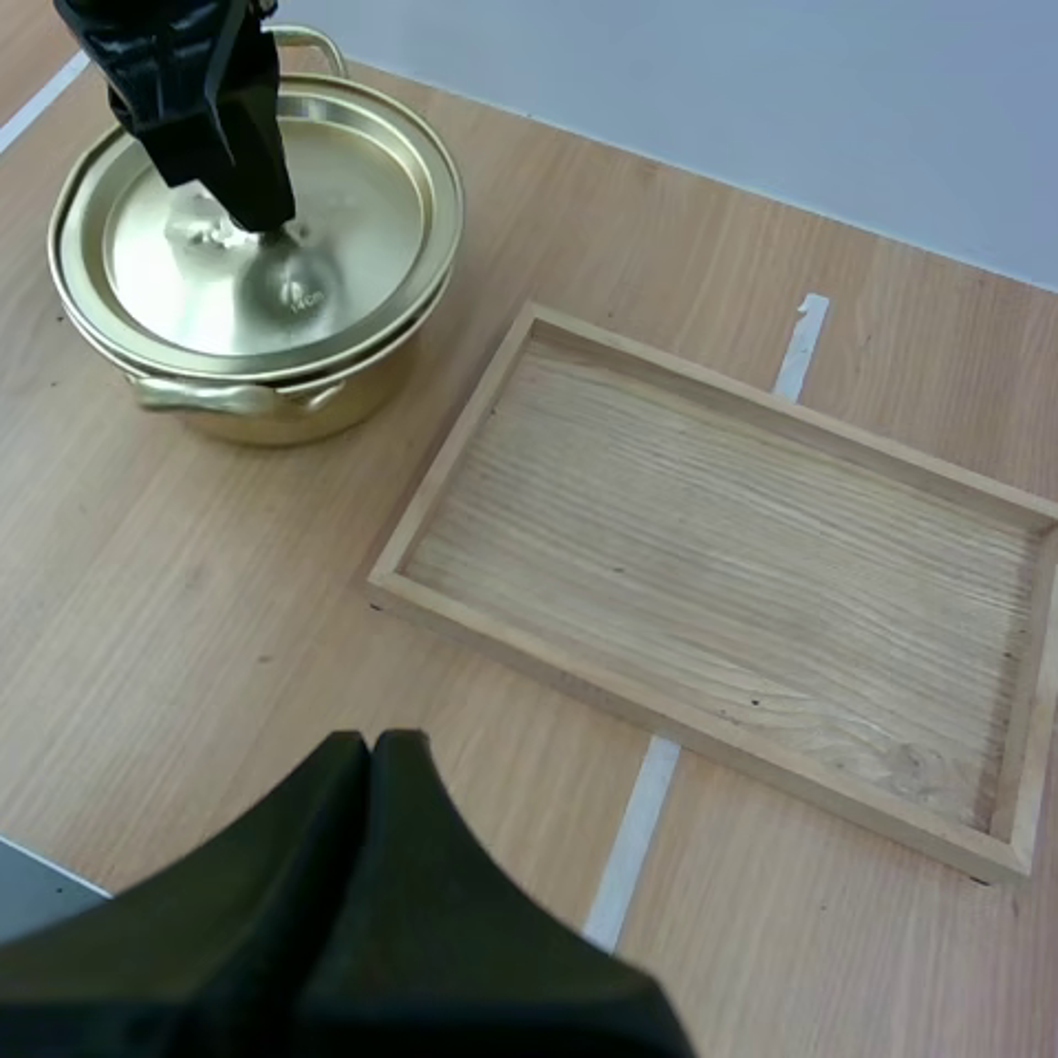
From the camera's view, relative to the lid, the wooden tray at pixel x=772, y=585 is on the right.
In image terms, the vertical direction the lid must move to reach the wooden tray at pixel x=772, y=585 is down.
